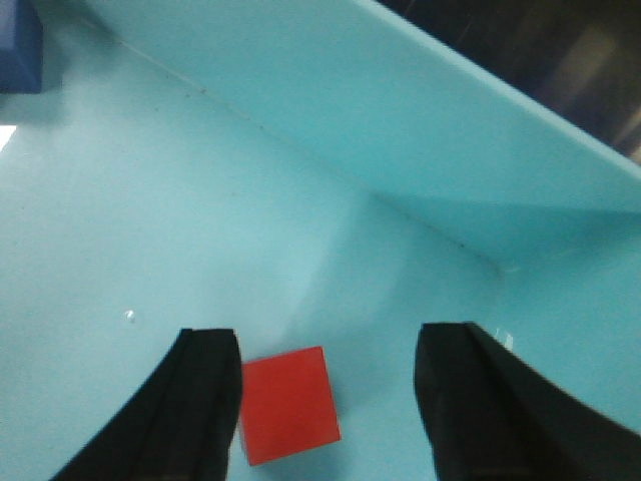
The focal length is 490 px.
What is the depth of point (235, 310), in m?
0.230
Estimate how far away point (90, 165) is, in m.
0.230
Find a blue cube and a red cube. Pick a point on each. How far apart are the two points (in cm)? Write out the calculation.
Blue cube: at (21, 27), depth ≈ 20.7 cm
Red cube: at (287, 411), depth ≈ 19.2 cm
Gap across the image ≈ 19.0 cm
Depth gap = 20.7 - 19.2 = 1.5 cm
Straight-line distance = sqrt(gap across the image^2 + depth gap^2) = sqrt(19.0^2 + 1.5^2) = 19.1 cm
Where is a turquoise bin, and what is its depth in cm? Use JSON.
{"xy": [294, 174], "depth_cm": 25.3}
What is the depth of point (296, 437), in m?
0.190
